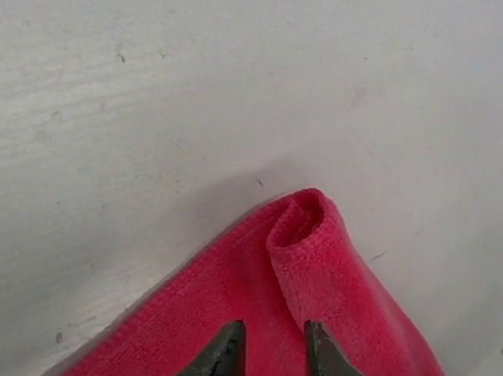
In gripper-forward terms, how far away is the towel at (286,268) from the tips? No need to be exact.
about 6 cm
